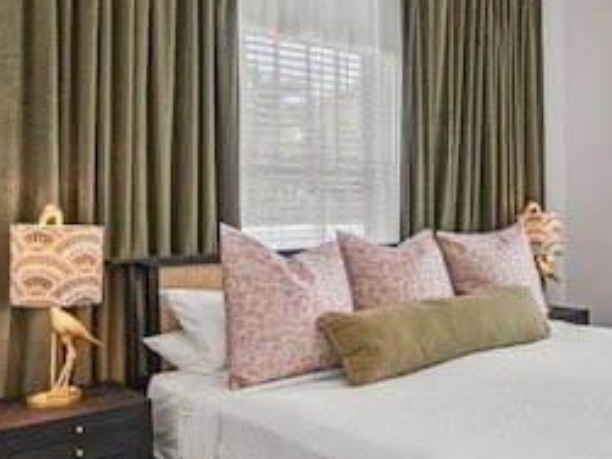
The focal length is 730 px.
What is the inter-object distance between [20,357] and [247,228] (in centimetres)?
101

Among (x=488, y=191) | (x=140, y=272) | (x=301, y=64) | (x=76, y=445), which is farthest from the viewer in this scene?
(x=488, y=191)

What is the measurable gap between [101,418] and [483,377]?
1222 millimetres

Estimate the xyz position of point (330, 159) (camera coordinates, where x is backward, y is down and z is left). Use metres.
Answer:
(-3.66, -0.35, -0.14)

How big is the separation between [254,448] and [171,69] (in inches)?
61.1

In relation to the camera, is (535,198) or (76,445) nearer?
(76,445)

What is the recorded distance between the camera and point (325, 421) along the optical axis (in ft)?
6.95

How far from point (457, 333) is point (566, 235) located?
7.18ft

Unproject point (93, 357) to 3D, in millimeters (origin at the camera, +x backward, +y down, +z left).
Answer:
(-2953, 464, 737)

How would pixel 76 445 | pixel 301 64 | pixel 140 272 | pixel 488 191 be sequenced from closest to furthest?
pixel 76 445 → pixel 140 272 → pixel 301 64 → pixel 488 191

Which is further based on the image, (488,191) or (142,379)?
(488,191)

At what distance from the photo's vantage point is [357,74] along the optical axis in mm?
3741

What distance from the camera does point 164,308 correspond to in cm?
296

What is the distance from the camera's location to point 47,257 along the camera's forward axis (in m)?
2.52

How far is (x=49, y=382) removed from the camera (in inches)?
113

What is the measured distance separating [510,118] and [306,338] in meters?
2.35

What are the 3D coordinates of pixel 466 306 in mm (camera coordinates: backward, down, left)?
(-2834, 305, -643)

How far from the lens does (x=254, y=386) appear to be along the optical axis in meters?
2.52

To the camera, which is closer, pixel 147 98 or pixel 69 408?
pixel 69 408

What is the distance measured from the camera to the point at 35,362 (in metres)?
2.85

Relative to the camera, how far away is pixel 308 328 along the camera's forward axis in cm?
264

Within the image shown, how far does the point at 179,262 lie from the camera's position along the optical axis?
300 centimetres

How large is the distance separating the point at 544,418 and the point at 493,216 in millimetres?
2345
